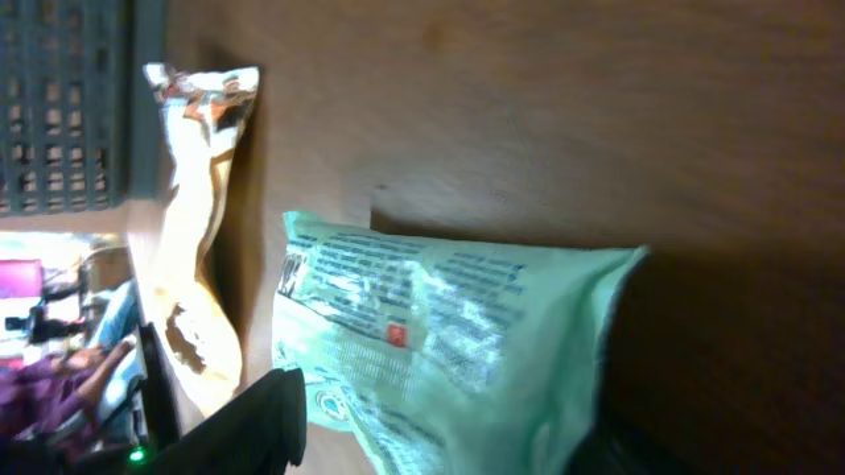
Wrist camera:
Aligning with the barcode label. Lateral correction? Vertical correction (cm)? Tell me briefly. Translate 3.7 centimeters left and 1.1 centimeters up.
how far is the barcode label in front of gripper along the direction its pointing
Use cm. Tell me briefly. The barcode label is 4.3 centimeters ahead.
